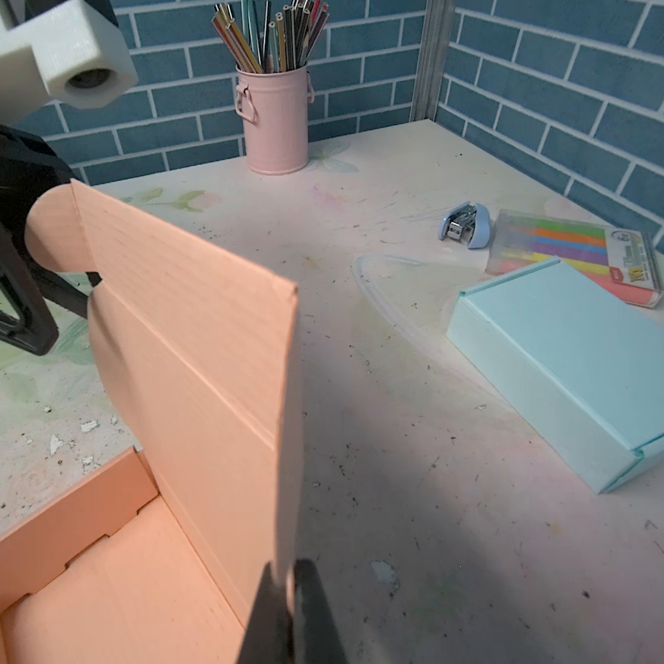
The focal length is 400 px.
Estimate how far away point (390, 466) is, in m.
0.272
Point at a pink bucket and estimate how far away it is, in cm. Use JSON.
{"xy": [272, 98], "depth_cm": 51.0}
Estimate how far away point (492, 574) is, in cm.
22.6
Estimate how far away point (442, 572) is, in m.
0.228
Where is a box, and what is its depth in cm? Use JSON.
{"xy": [615, 391], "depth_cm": 25.2}
